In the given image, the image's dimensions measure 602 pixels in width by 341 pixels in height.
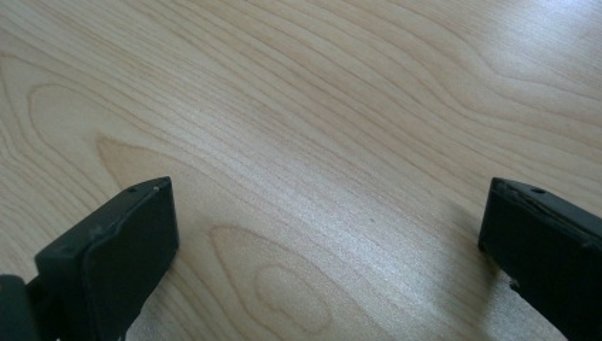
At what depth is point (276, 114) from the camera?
11.8 cm

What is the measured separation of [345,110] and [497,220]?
64 mm

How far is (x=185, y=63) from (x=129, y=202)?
8.2cm

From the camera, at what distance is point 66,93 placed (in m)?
0.123

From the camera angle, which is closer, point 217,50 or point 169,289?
point 169,289

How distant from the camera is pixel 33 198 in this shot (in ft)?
0.339

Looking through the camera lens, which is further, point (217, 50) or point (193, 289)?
point (217, 50)

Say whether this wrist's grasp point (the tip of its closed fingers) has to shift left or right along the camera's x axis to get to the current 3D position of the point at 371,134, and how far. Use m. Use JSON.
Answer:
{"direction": "right", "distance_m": 0.017}

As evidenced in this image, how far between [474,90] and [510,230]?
7.1 cm

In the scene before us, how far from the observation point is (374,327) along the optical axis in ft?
0.282

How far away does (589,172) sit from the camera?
0.107 m

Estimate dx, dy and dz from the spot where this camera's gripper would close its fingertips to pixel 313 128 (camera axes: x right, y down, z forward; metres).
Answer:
(-0.004, -0.022, 0.003)

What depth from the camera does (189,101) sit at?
12.1 cm

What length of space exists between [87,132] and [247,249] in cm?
7.7

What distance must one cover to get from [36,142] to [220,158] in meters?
0.070

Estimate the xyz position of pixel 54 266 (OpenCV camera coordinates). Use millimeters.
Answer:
(-41, 16, 50)

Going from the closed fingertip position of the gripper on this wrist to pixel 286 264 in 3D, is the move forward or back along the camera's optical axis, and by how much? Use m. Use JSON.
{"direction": "back", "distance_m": 0.019}

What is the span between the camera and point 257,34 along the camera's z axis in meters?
0.138

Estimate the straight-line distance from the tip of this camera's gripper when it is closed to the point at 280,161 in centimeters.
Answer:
1.9

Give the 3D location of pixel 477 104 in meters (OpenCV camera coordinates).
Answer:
(0.070, -0.026, 0.120)

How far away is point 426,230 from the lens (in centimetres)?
9.8

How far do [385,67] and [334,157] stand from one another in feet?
0.160

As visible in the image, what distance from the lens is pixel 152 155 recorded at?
0.362ft

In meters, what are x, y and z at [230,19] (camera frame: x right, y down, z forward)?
(-0.032, -0.070, 0.142)
